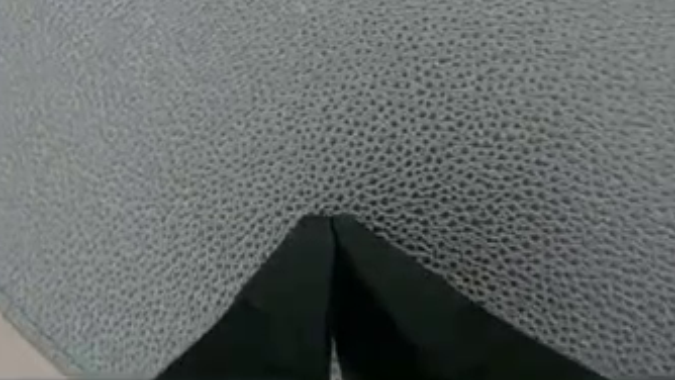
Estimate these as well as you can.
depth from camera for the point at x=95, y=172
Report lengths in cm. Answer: Around 11.9 centimeters
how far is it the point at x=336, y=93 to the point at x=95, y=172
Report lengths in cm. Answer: Around 4.8 centimeters
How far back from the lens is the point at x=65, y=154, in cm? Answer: Around 11.8 centimeters
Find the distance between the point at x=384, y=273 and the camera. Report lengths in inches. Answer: Around 3.3 inches
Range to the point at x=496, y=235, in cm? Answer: Around 11.1 centimeters
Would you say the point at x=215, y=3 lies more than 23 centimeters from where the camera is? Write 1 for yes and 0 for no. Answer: 0
